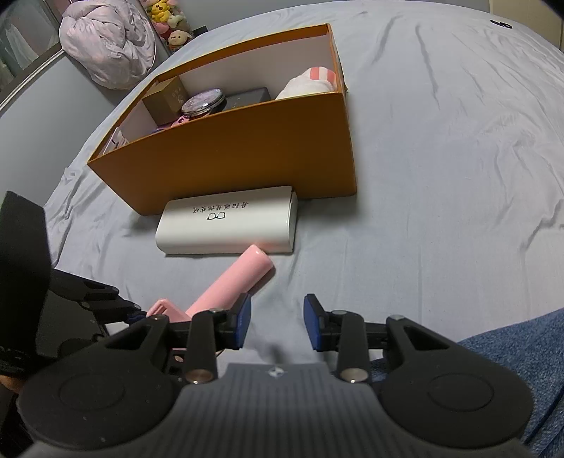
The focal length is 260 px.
From the camera's point of view, which is nearer: pixel (430, 46) or pixel (208, 212)?

pixel (208, 212)

From the camera's point of view, which is nearer: pixel (184, 44) or pixel (505, 284)?

pixel (505, 284)

From the camera's point of view, which is nearer: pixel (392, 355) or pixel (473, 106)?

pixel (392, 355)

What depth does the camera see pixel (157, 295) at?

approximately 23.2 cm

How far is pixel (208, 212) to pixel (430, 46)?

approximately 51.0 cm

